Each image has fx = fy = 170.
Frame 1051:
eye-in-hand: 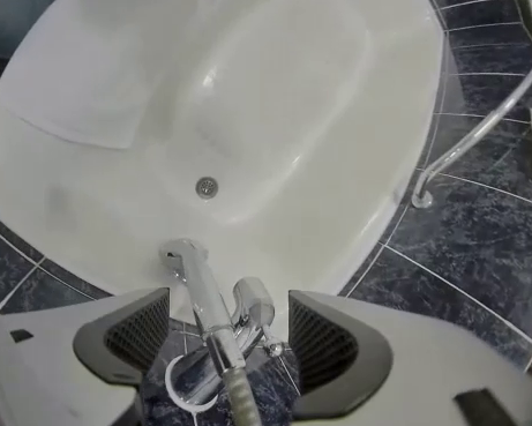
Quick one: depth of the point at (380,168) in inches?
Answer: 14.7
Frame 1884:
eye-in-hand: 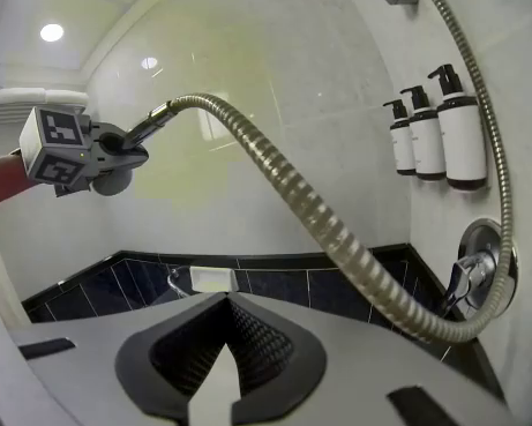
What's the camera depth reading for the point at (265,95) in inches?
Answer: 18.2
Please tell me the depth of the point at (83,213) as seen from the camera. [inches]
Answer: 27.4
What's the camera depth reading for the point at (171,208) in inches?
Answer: 26.8
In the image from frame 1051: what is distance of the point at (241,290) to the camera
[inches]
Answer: 7.7
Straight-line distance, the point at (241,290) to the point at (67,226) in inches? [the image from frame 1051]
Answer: 9.8
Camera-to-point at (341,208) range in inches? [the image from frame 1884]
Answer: 20.3
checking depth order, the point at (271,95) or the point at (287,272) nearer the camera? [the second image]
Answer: point at (271,95)
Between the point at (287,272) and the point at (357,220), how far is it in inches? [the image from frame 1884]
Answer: 11.7
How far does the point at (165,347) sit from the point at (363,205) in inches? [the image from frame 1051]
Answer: 17.6
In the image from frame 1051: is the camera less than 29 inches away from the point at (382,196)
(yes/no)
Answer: yes
